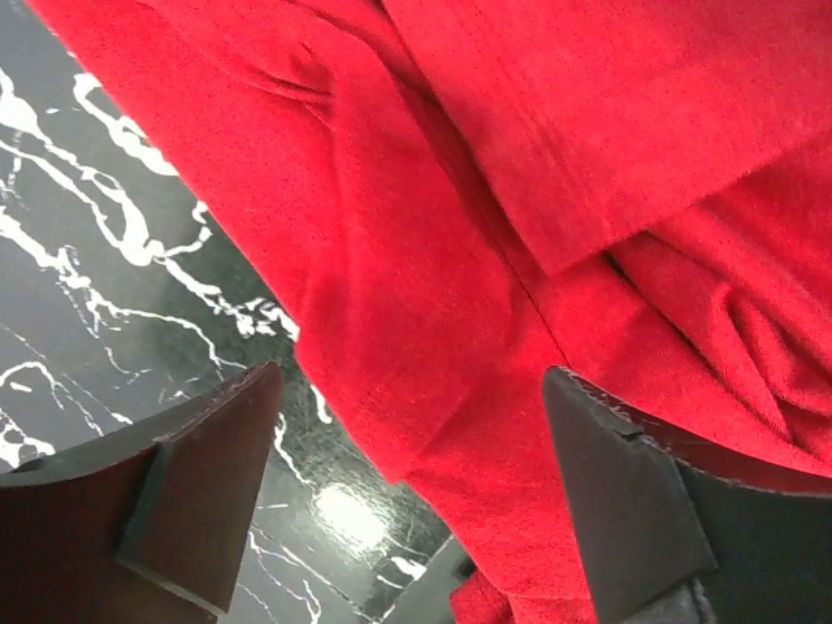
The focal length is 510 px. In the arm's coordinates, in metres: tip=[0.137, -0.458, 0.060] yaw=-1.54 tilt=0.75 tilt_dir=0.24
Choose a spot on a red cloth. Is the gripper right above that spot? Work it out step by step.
Red cloth: pixel (484, 194)
Where the gripper would land: (416, 375)
Error right in the picture ≈ 0.019 m
Error up in the picture ≈ 0.056 m
Picture right, in the arm's axes = (cos(yaw), sin(yaw)) = (cos(-1.54), sin(-1.54)) = (0.031, -1.000)
Picture up, in the arm's axes = (-sin(yaw), cos(yaw)) = (1.000, 0.031)
Move = error right * picture right + error up * picture up = 0.019 * (0.031, -1.000) + 0.056 * (1.000, 0.031) = (0.057, -0.017) m
Target = tip + move = (0.137, -0.458) + (0.057, -0.017) = (0.194, -0.475) m
Distance to move = sqrt(0.057^2 + (-0.017)^2) = 0.059 m
Lined up (within 0.02 m)? 0.059 >= 0.02, so no
